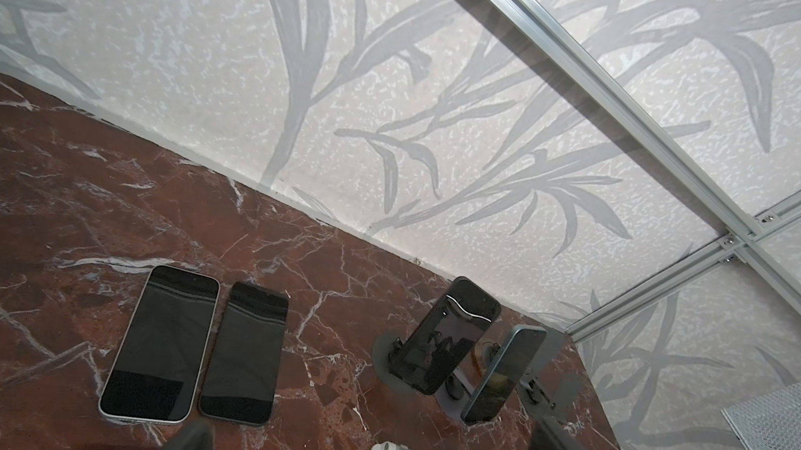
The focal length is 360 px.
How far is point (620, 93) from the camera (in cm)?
47.2
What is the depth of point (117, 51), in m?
0.46
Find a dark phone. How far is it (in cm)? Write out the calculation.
Pixel: (241, 376)
Endpoints: (232, 420), (259, 287)
Apparent size = √((259 - 232)² + (420 - 287)²) = 136 px
Real size ≈ 14.2 cm
Distance from the camera = focal length × real size / apparent size = 360 × 14.2 / 136 = 37.6 cm
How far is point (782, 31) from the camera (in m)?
0.46
